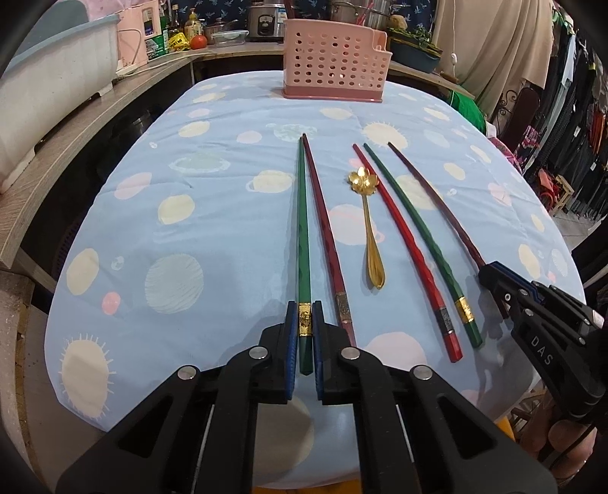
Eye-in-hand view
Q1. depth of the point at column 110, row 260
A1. 5.7 inches.

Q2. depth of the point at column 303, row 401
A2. 4.3 inches.

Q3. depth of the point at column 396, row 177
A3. 8.8 inches.

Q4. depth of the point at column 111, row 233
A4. 6.3 inches.

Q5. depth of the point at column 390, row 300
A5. 5.8 inches.

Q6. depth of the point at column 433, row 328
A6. 5.3 inches.

